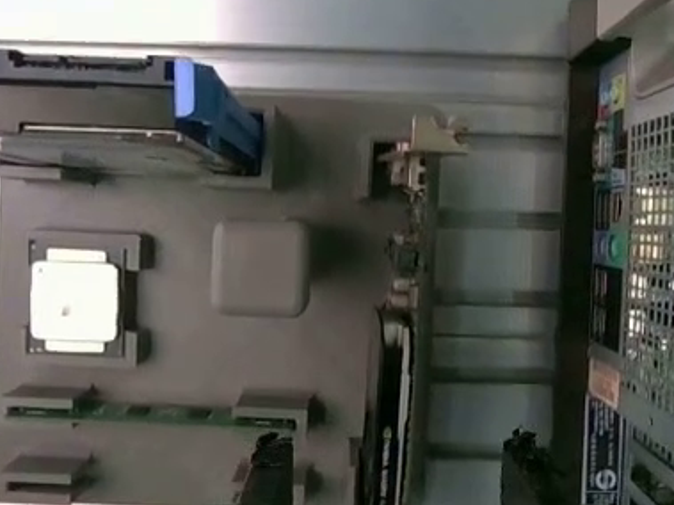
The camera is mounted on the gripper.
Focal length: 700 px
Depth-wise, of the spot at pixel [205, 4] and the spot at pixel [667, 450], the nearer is the spot at pixel [667, 450].
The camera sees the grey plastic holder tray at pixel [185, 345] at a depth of 35.5 cm.
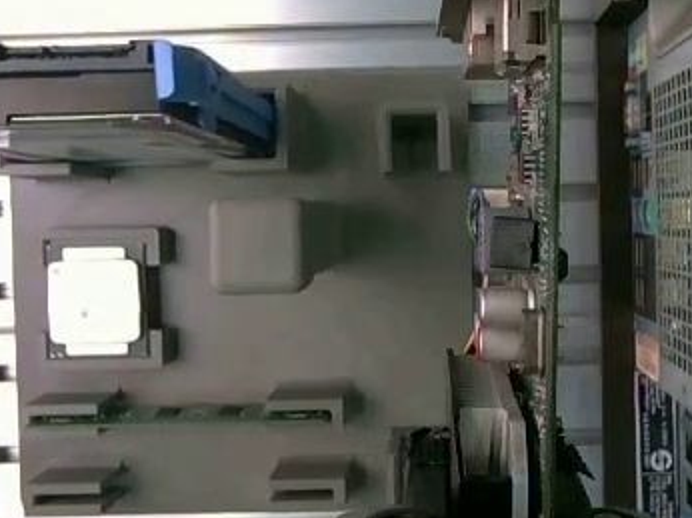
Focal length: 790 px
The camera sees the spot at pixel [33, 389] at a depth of 40.2 cm.
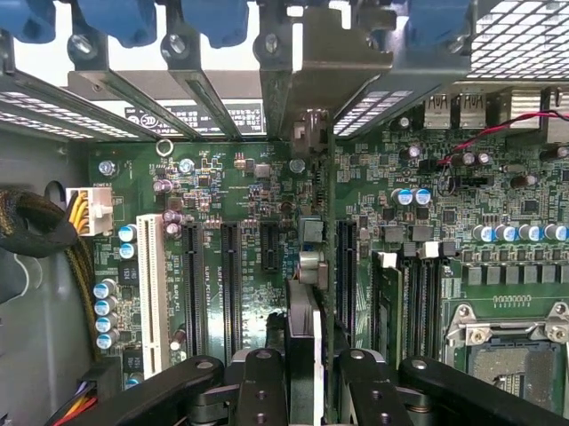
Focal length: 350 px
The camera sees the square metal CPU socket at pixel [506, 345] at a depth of 19.6 cm.
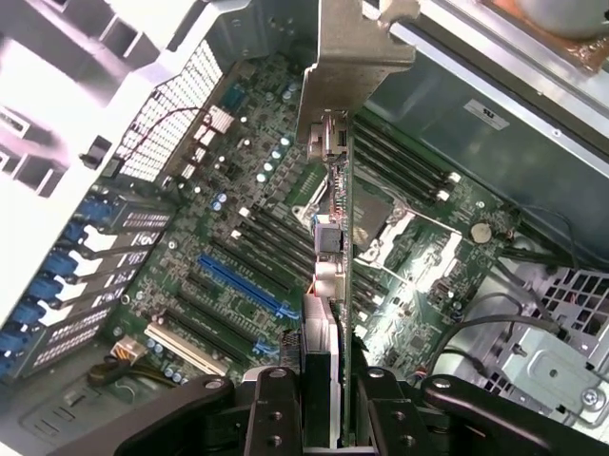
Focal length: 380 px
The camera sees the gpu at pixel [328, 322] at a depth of 12.8 cm.
